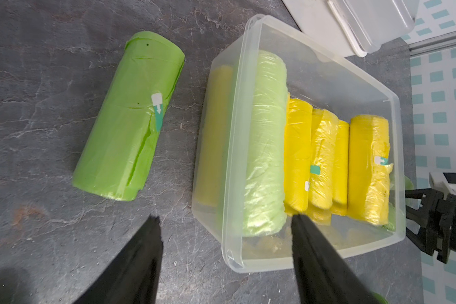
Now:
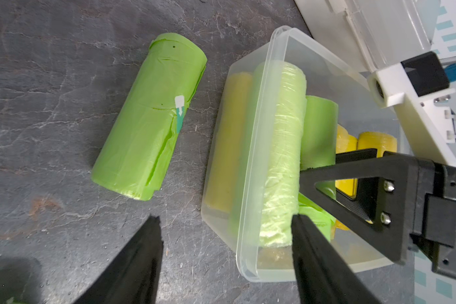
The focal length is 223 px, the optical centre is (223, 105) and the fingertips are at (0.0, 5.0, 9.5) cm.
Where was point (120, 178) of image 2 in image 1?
[99, 180]
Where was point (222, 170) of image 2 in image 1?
[209, 165]
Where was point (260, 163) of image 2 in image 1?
[239, 154]
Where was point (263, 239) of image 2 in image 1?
[252, 229]
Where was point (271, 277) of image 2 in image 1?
[259, 267]
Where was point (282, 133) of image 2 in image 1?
[265, 123]
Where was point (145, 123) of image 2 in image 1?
[122, 123]
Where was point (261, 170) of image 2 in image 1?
[241, 161]
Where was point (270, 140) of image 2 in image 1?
[250, 131]
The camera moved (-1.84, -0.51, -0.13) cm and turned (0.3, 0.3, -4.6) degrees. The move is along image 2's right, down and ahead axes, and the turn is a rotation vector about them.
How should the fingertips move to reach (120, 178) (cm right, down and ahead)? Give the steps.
Same point in image 1: (99, 180)
Lens distortion: small
Corrected for the turn = (99, 180) rotated by (-0.3, -0.3, 4.6) degrees = (92, 171)
Disparity in x = 92 - 120 = -28 px
Pixels from centre = 92 - 223 = -131 px
Depth = (focal length · move right - pixels from centre · move ahead) / disparity = (223 · (-1.84) - (-131) · (-0.13)) / (-28) = (-410.32 - 17.03) / (-28) = -427.35 / (-28) = 15.3 cm
Right of the camera ≈ -7.1 cm
Down from the camera ≈ 4.7 cm
From the fingertips = (right, down, depth) - fingertips = (-7.1, 4.7, 15.3) - (0.0, 5.0, 9.5) = (-7.1, -0.3, 5.8) cm
Between the fingers? no
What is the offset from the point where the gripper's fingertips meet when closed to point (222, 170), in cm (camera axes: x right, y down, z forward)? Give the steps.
Same point in image 1: (209, 165)
Lens distortion: small
Corrected for the turn = (209, 165) rotated by (-0.3, -0.3, 4.6) degrees = (203, 165)
Disparity in x = 203 - 222 = -19 px
Pixels from centre = 203 - 223 = -20 px
Depth = (focal length · move right - pixels from centre · move ahead) / disparity = (223 · (-1.84) - (-20) · (-0.13)) / (-19) = (-410.32 - 2.6) / (-19) = -412.92 / (-19) = 21.7 cm
Right of the camera ≈ -0.1 cm
Down from the camera ≈ 6.0 cm
From the fingertips = (right, down, depth) - fingertips = (-0.1, 6.0, 21.7) - (0.0, 5.0, 9.5) = (-0.1, 1.0, 12.2) cm
Between the fingers? no
